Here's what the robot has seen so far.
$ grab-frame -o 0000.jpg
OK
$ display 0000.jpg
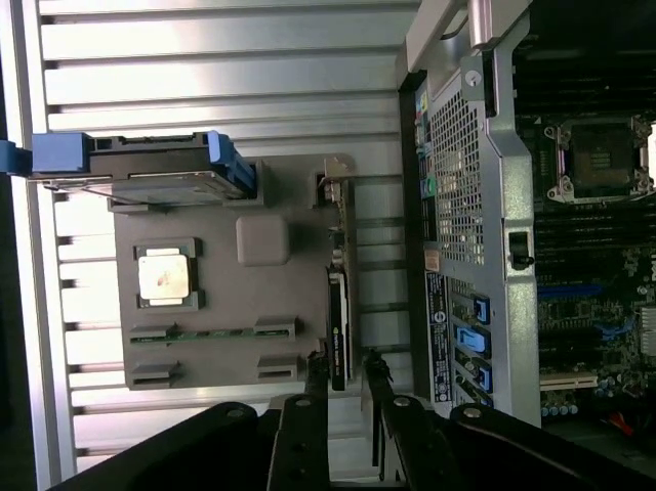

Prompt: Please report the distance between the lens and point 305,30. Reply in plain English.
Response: It's about 14 inches away.

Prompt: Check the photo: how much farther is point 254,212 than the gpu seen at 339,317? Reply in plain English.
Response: Around 3 inches, I think.

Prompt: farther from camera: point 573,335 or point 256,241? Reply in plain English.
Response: The more distant is point 573,335.

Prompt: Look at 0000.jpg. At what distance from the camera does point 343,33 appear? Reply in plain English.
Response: That's 14 inches.

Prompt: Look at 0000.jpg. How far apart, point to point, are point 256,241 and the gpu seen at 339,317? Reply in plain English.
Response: It's about 4 inches.

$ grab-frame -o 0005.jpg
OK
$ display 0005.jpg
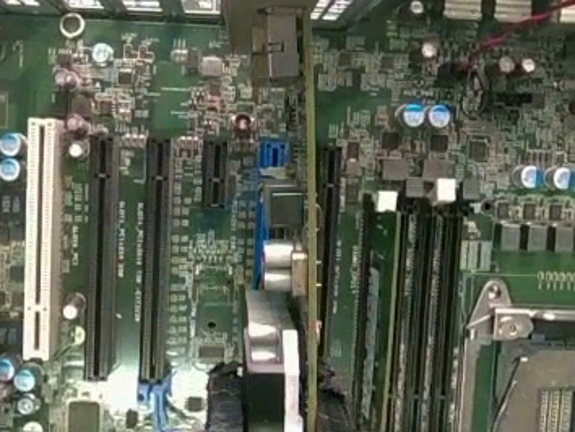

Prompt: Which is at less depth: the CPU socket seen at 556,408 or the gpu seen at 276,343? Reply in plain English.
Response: the gpu

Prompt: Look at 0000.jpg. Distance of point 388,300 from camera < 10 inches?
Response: No.

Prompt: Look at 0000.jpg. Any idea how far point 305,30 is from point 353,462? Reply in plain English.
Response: 16 inches

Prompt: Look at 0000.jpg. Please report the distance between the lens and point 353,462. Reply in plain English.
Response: I'd say 15 inches.

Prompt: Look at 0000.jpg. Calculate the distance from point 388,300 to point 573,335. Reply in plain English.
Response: Looks like 7 inches.

